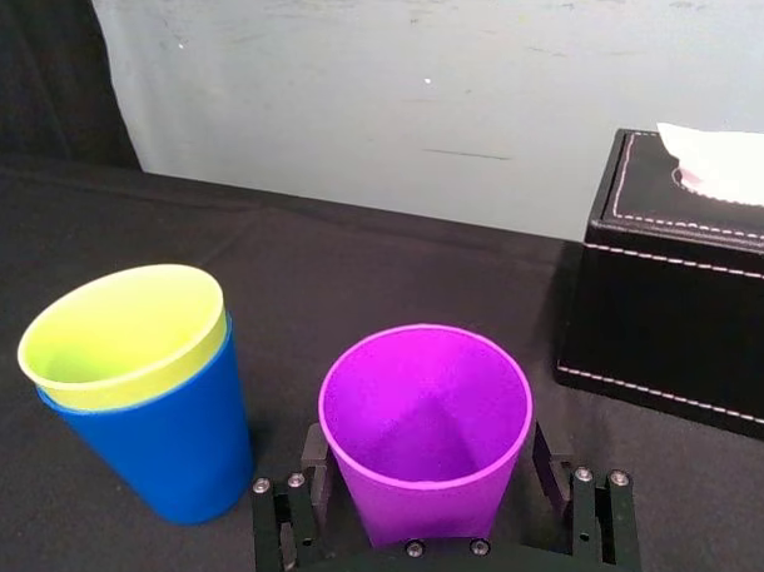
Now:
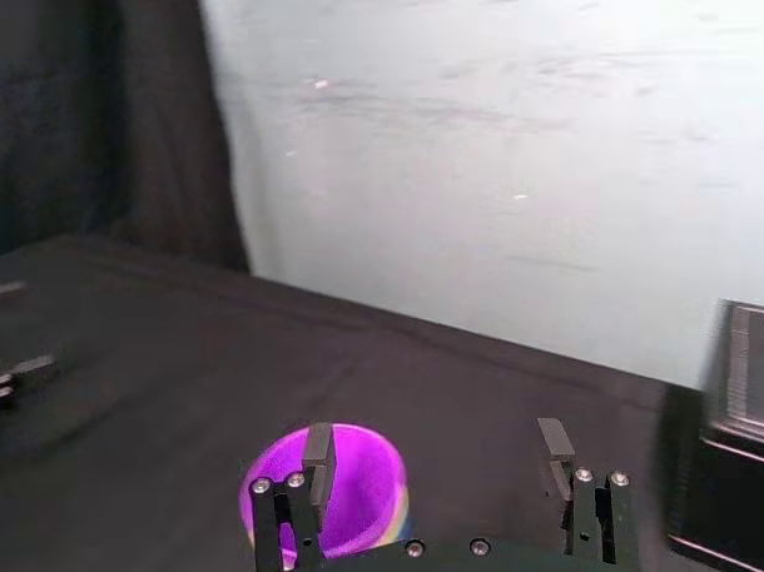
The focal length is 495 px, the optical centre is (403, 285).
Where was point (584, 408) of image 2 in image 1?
[480, 268]
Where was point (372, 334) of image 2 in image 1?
[257, 214]
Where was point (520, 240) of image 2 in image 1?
[432, 131]
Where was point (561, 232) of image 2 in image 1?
[473, 118]
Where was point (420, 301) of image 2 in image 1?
hidden
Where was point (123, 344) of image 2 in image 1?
out of view
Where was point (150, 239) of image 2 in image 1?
[19, 148]
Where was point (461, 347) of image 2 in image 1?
[354, 220]
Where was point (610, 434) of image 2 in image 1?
[505, 289]
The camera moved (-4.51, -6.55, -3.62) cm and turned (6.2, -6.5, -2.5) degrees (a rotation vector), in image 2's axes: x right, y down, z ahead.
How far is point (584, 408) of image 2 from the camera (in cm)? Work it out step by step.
In image 1: (480, 268)
Lens distortion: small
Without the rotation = (480, 268) rotated by (-6.2, 6.5, 2.5) degrees = (539, 327)
Disparity in y = 327 - 408 = -81 px
Pixels from centre = 327 - 285 = 42 px
Depth = (focal length * move down - pixels from centre * move ahead) / disparity = (495 * (-6.55) - 42 * (-3.62)) / (-81) = (-3242.25 - (-152.04)) / (-81) = -3090.21 / (-81) = 38.2 cm
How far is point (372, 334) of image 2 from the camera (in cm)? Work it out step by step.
In image 1: (257, 214)
Lens distortion: small
Without the rotation = (257, 214) rotated by (-6.2, 6.5, 2.5) degrees = (319, 264)
Disparity in y = 264 - 334 = -70 px
Pixels from centre = 264 - 285 = -21 px
Depth = (focal length * move down - pixels from centre * move ahead) / disparity = (495 * (-6.55) - (-21) * (-3.62)) / (-70) = (-3242.25 - 76.02) / (-70) = -3318.27 / (-70) = 47.4 cm
